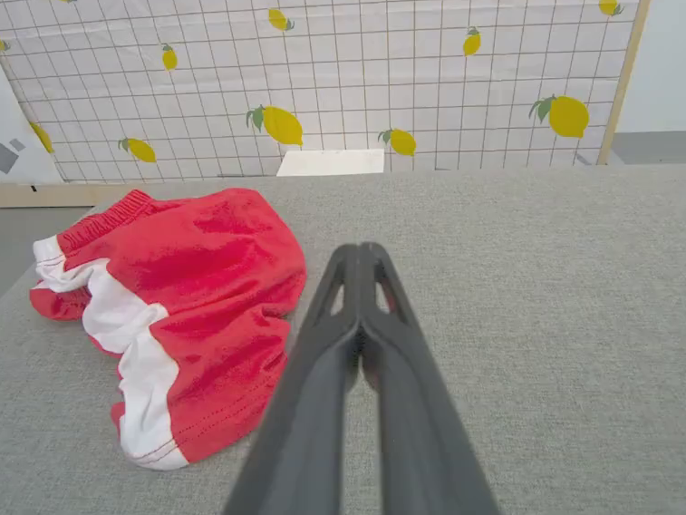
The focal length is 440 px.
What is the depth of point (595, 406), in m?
0.224
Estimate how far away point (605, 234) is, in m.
0.334
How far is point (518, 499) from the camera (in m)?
0.194
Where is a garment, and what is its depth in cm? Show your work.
Location: (174, 272)
Opposite edges: (113, 355), (296, 242)
Span in pixels = sqrt((296 - 113)^2 + (355 - 242)^2) = 215 px
True span ≈ 13.9 cm
Depth = focal length * true span / span in pixels = 440 * 13.9 / 215 = 28.4 cm
